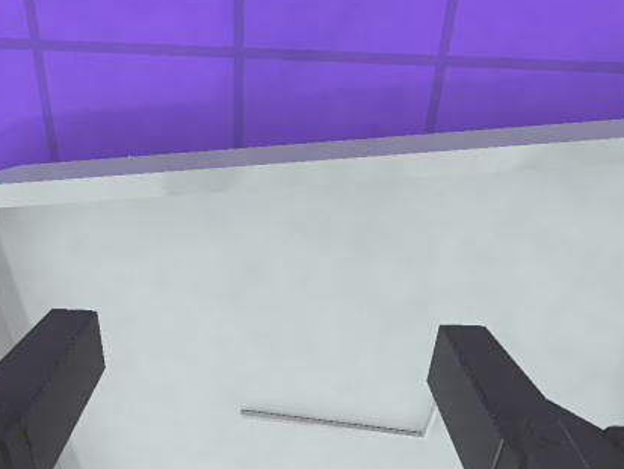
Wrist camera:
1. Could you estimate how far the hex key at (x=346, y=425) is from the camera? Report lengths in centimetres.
18.6
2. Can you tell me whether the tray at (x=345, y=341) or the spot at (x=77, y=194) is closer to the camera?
spot at (x=77, y=194)
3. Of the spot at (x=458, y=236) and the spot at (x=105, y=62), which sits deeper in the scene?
spot at (x=458, y=236)
